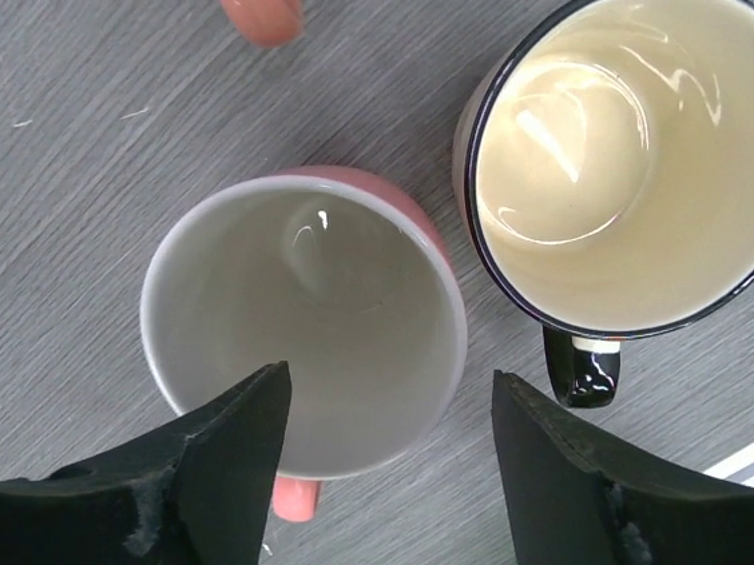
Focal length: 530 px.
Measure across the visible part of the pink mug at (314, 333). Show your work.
Actual size ≈ 7.8 cm
Endpoints: (218, 194), (399, 455)
Size in the image = √((399 - 218)² + (455 - 194)²) = 318 px
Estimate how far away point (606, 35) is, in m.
0.17
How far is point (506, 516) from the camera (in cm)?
27.3
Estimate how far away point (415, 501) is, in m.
0.27
